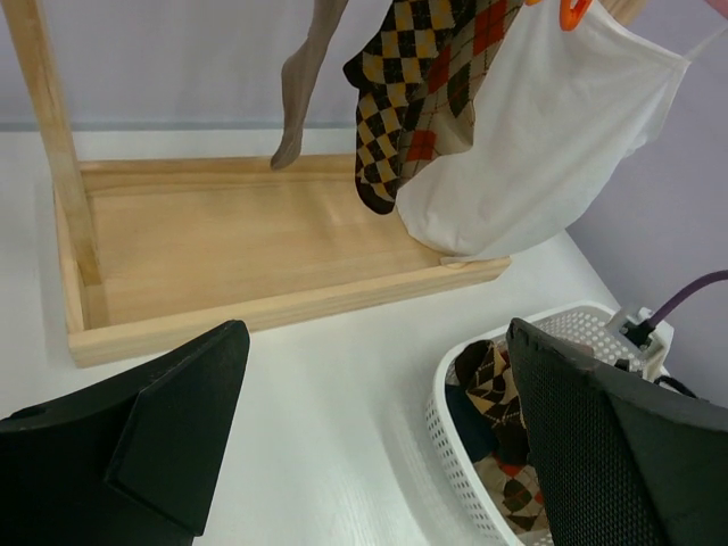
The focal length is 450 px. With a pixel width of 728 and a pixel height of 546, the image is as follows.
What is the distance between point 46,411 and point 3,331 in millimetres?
474

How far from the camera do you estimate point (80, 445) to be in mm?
68

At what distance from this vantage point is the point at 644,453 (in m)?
0.072

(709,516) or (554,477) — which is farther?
(554,477)

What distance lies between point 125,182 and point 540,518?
627mm

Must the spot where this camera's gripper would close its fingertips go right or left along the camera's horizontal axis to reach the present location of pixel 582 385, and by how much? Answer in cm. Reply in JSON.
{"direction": "right", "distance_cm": 4.4}

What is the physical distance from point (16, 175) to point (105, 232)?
0.134 metres

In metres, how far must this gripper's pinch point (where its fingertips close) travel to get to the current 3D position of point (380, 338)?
0.432

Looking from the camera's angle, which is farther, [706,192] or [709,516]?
[706,192]

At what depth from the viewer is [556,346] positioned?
0.373ft

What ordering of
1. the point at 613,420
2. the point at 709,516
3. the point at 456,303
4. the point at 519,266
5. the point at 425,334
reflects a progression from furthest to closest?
the point at 519,266
the point at 456,303
the point at 425,334
the point at 613,420
the point at 709,516

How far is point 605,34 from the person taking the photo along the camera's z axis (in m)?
0.452

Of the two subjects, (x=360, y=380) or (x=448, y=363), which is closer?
(x=448, y=363)

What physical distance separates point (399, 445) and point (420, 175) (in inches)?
15.82

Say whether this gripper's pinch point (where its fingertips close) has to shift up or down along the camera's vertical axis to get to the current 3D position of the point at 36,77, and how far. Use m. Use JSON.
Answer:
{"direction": "up", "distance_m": 0.147}

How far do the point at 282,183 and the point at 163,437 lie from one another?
59.9cm

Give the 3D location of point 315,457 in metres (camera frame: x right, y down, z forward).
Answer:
(-0.057, 0.195, 0.468)

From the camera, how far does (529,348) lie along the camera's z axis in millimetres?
128

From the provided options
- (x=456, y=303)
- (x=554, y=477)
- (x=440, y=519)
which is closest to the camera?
(x=554, y=477)

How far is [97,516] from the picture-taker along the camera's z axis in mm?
73

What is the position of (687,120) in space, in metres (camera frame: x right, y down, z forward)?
(0.504, -0.244, 0.696)

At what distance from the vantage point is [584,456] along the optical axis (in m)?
0.093

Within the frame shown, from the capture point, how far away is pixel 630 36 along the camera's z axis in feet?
1.438

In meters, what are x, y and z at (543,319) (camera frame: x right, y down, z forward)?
(0.226, 0.059, 0.579)

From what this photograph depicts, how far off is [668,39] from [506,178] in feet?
1.322

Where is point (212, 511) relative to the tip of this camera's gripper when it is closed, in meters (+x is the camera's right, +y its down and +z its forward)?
(-0.148, 0.202, 0.261)

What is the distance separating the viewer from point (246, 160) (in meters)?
0.603
